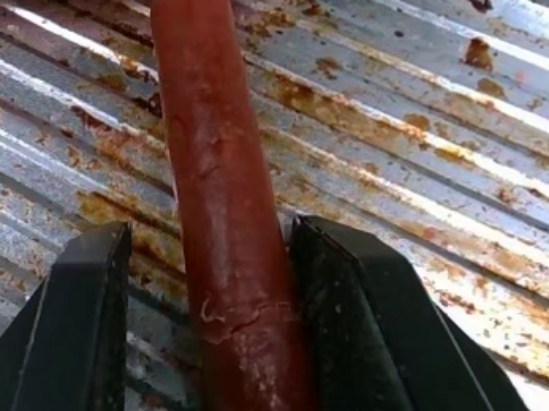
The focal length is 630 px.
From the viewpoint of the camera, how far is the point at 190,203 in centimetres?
9.7

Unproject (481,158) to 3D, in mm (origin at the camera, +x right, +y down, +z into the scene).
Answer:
(37, -9, 119)

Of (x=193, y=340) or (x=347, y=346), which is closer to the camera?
(x=347, y=346)

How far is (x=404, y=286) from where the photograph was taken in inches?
2.92

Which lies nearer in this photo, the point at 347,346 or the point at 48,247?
the point at 347,346

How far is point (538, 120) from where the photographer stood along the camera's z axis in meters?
0.124

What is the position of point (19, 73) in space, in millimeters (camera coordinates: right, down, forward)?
(-49, -26, 114)

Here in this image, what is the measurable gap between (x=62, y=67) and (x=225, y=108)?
3.7 cm

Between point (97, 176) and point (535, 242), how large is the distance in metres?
0.077

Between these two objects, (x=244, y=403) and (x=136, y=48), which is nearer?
(x=244, y=403)

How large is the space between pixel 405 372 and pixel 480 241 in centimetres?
5.5

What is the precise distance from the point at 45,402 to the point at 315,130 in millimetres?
73

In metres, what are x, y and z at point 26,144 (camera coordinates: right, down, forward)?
(-0.045, -0.011, 0.109)

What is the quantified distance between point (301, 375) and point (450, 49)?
0.239ft

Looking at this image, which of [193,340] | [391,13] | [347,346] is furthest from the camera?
[391,13]

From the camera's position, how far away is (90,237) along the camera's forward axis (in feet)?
0.281

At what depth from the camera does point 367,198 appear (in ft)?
0.370

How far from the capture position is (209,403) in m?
0.090

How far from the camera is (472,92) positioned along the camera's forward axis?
12.4 cm

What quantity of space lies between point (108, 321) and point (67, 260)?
0.038ft

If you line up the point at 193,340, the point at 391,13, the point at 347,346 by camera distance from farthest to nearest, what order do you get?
the point at 391,13 > the point at 193,340 > the point at 347,346

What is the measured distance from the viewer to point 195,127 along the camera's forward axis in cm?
10.0

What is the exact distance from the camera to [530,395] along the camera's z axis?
0.104 meters
